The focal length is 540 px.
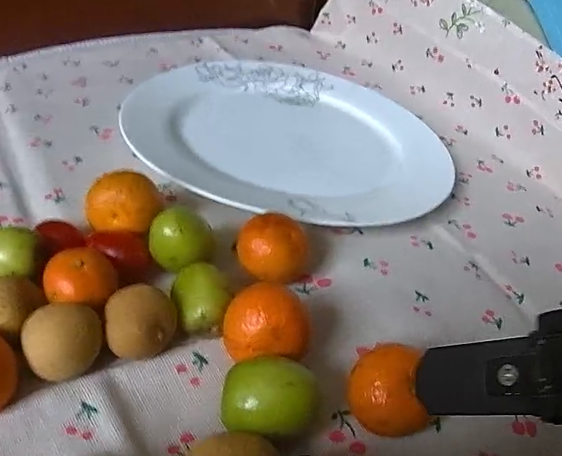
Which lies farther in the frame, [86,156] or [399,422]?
[86,156]

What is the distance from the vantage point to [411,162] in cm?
33.6

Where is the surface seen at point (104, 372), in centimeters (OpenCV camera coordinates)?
(-6.3, 5.1, 18.2)

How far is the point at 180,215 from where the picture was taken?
21.6 cm

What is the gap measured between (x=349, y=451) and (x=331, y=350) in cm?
4.6

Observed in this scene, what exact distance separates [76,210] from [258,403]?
149 mm

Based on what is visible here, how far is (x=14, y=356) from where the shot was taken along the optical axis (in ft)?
0.55

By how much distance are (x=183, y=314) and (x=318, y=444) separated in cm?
6.9

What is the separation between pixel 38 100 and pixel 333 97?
0.685 feet

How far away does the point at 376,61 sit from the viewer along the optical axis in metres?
0.49

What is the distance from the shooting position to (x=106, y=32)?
0.43m

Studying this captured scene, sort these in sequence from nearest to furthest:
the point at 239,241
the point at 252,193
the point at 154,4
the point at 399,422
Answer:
the point at 399,422 < the point at 239,241 < the point at 252,193 < the point at 154,4

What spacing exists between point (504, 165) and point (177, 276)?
0.28 meters

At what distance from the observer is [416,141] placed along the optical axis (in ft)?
1.17

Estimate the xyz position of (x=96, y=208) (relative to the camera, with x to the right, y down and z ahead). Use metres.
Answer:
(-0.080, -0.010, 0.229)

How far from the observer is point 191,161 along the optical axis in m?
0.29

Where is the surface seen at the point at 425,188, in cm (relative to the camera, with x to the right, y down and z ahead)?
(8.4, -2.5, 30.8)

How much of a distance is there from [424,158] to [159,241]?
0.642 ft

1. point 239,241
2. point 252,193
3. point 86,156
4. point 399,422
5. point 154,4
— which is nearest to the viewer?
point 399,422

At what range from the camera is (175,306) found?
0.20 meters

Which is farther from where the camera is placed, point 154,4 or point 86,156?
point 154,4

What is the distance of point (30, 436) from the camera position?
156 mm
